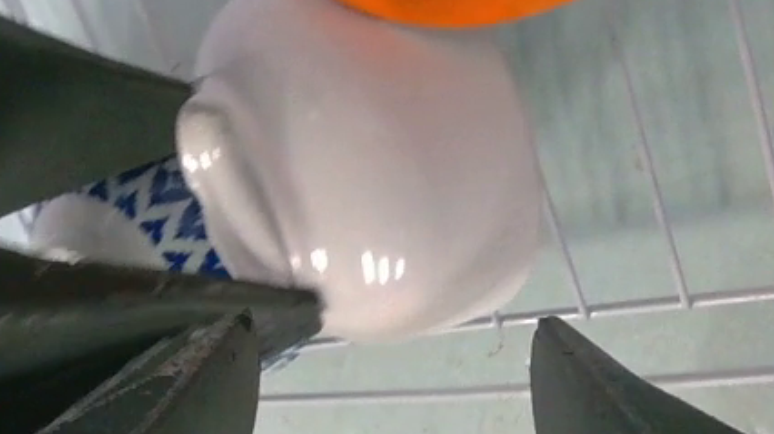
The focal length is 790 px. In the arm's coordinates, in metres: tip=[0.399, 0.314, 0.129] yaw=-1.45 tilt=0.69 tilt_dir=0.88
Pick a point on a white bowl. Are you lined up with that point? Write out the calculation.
White bowl: pixel (353, 137)
Spot straight below the gripper: (483, 250)
Offset right in the image: about -0.025 m
Offset up in the image: about 0.028 m
Image right, in the arm's axes = (cos(yaw), sin(yaw)) = (cos(-1.45), sin(-1.45)) = (0.121, -0.993)
Image up, in the arm's axes = (-sin(yaw), cos(yaw)) = (0.993, 0.121)
Move = offset right * image right + offset up * image up = -0.025 * (0.121, -0.993) + 0.028 * (0.993, 0.121) = (0.025, 0.028) m
Target = tip + move = (0.399, 0.314) + (0.025, 0.028) = (0.424, 0.342) m
Length of the move = sqrt(0.025^2 + 0.028^2) = 0.038 m
Lined up (within 0.02 m)? 0.038 >= 0.02, so no
